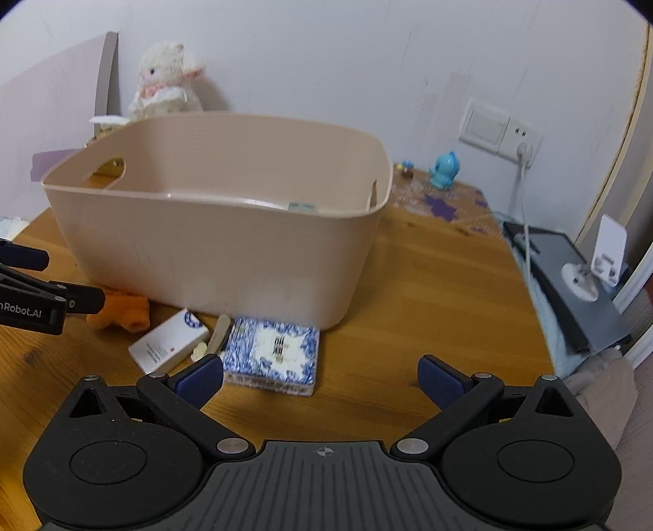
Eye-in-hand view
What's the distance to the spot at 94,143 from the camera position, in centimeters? ~22.0 cm
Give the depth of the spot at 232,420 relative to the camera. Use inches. ~7.0 in
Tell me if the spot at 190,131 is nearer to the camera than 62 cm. Yes
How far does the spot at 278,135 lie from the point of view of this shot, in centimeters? ~30.0 cm
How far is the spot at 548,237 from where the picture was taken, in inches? ~19.7 in
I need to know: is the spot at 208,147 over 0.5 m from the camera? No
